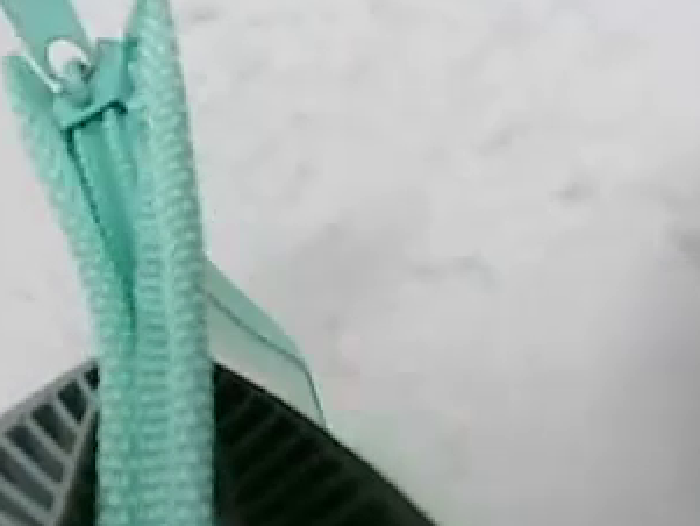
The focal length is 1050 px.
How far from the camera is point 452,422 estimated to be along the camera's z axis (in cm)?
30.5

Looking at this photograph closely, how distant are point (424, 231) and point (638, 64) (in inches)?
3.02

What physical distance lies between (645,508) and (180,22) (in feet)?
0.75

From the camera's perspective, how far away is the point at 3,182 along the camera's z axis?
40.1 cm

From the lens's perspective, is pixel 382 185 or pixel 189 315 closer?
pixel 189 315

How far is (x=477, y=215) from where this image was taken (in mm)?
317

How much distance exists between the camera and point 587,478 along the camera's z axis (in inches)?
11.31

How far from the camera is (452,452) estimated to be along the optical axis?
303 millimetres

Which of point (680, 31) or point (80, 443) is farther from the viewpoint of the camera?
point (680, 31)

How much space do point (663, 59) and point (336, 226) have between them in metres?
0.11

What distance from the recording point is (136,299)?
121 millimetres

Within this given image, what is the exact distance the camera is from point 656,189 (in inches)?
11.70

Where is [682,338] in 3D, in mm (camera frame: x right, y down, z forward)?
(84, 19, 286)

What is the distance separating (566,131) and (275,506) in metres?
0.23

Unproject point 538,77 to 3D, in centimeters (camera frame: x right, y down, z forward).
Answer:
(5.6, -5.5, 31.9)

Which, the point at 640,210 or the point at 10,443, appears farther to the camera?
the point at 640,210

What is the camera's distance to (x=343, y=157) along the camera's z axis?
34.1 centimetres

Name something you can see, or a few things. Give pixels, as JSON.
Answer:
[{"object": "slider", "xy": [77, 70]}]
